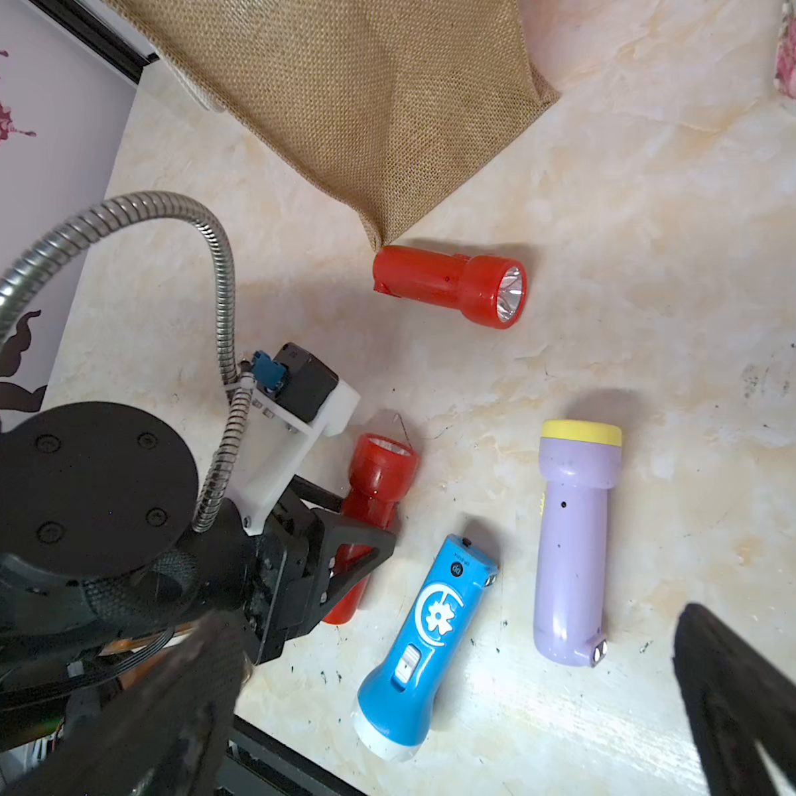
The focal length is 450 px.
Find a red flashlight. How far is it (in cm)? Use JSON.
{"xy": [480, 286], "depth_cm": 29.7}
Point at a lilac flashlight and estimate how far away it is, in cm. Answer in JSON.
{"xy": [577, 446], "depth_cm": 24.7}
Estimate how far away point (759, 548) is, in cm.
23.7
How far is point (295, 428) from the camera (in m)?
0.246
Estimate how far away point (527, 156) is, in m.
0.353
